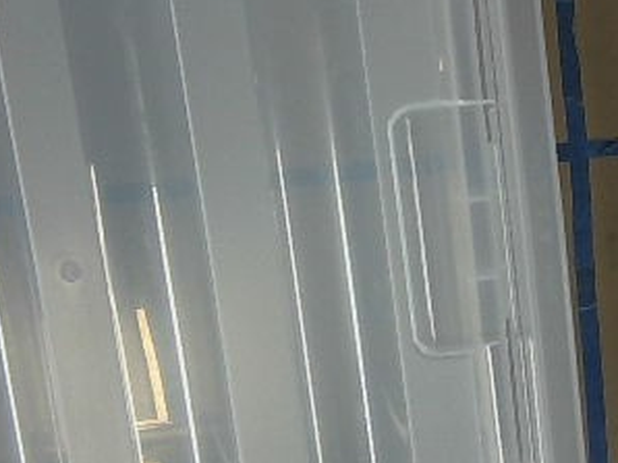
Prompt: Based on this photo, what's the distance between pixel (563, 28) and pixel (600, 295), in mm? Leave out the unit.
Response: 140

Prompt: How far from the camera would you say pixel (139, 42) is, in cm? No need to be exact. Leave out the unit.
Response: 43

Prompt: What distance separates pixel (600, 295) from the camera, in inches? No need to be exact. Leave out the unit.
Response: 19

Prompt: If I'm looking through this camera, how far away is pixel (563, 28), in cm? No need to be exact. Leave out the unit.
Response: 47

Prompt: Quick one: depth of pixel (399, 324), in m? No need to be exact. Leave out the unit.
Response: 0.43

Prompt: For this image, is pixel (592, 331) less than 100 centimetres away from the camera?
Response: Yes.

